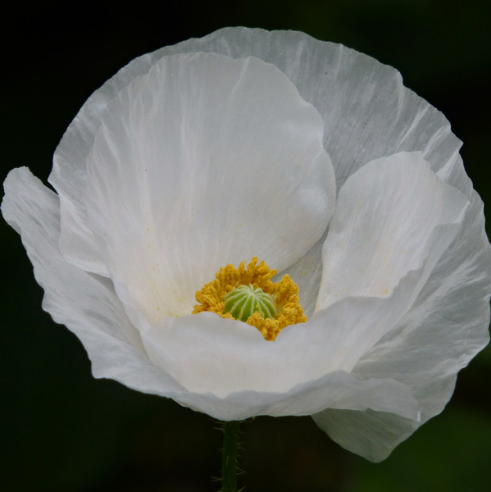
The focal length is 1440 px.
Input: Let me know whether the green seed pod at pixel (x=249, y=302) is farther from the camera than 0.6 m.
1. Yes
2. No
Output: 2.
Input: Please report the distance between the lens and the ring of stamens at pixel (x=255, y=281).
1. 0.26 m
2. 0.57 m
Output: 1.
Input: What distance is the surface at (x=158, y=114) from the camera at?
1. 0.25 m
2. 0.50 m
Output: 1.
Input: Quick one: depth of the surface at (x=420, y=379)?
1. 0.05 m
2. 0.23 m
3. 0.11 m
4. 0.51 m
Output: 2.
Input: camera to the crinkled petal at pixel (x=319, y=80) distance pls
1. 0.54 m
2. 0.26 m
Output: 2.
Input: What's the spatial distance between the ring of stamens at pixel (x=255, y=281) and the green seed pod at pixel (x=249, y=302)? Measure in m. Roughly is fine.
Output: 0.01 m
